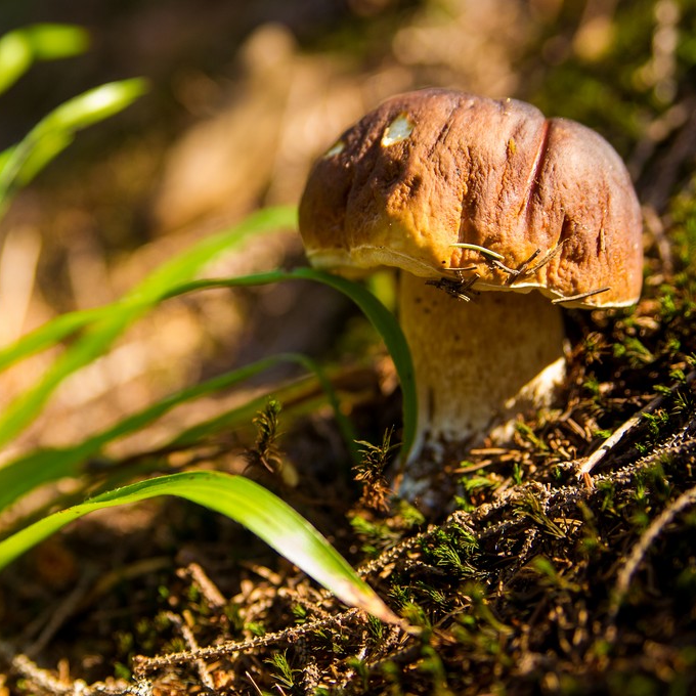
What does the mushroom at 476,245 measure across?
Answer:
6.9 cm
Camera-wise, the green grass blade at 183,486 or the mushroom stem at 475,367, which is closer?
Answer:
The green grass blade
